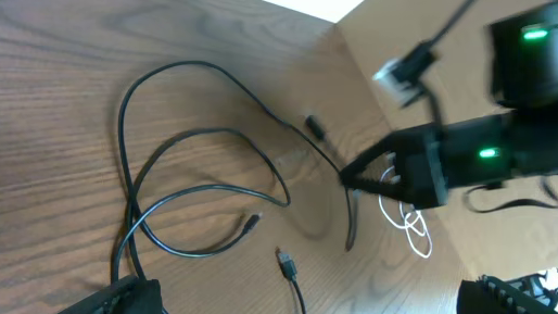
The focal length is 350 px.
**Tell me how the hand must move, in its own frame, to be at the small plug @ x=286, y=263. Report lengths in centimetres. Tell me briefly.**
Go 3.0 cm left, 20.7 cm down and 25.5 cm forward.

